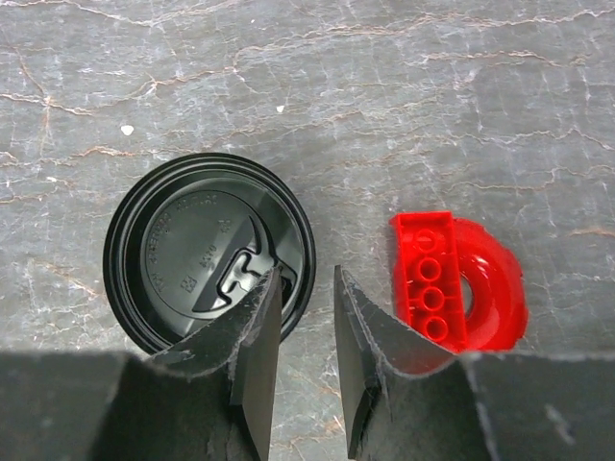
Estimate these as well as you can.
point [50, 293] range from camera ... 245 millimeters
less depth (point [143, 123] vs the black lid located at [184, 254]) ... the black lid located at [184, 254]
point [270, 344] depth estimate ... 108 millimeters
point [571, 257] vs point [144, 373] farther ... point [571, 257]
point [571, 257] / the black lid located at [184, 254] distance ... 227 millimeters
3D distance between point [143, 123] and point [270, 344] ... 208 millimeters
point [210, 40] to point [522, 24] straight line ... 212 millimeters
